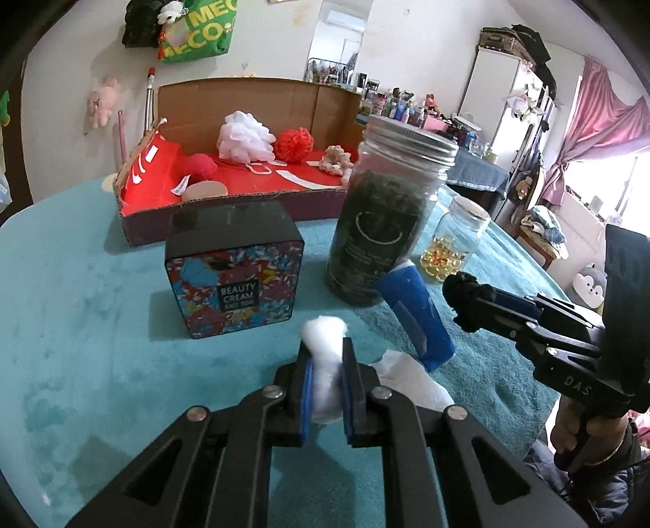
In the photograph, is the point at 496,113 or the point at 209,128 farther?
the point at 496,113

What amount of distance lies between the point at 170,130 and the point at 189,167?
146 millimetres

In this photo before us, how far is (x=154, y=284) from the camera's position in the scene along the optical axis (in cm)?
15.6

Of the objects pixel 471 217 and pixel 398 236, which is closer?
pixel 398 236

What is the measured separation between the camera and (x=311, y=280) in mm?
193

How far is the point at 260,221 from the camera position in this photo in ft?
0.399

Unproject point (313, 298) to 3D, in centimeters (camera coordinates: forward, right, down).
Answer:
(18.0, -0.8, 1.2)

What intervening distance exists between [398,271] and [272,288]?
0.266 feet

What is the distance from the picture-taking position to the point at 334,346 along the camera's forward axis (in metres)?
0.104

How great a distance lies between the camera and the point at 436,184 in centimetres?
12.4

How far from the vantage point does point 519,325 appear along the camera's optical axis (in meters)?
0.120

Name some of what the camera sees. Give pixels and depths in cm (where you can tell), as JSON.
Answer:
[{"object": "red knitted ball", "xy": [294, 145], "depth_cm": 34.1}, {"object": "white cotton roll", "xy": [325, 352], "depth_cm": 10.1}, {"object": "white mesh bath puff", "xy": [244, 136]}, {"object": "crumpled white tissue", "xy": [414, 386], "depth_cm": 13.0}]

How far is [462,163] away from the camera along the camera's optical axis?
102.3 cm

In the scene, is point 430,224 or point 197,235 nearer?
point 197,235

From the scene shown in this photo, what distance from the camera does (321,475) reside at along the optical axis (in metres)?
0.096

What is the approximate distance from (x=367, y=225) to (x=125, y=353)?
171 mm

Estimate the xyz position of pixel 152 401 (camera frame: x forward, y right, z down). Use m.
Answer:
(0.101, -0.095, 0.065)

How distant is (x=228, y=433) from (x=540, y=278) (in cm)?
44.9
